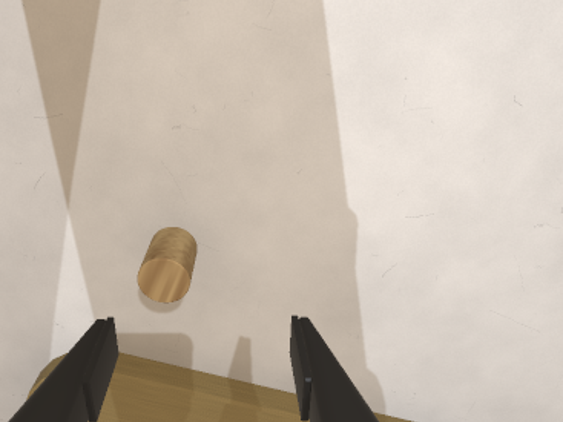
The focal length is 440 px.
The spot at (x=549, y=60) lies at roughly 18 cm from the camera.
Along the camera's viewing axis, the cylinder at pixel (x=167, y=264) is 18 cm out.
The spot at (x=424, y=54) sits 18 cm from the camera.
